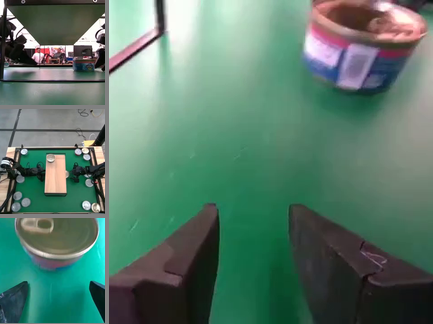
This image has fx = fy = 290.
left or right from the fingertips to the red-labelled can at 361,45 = right
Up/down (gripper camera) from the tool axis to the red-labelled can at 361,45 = up
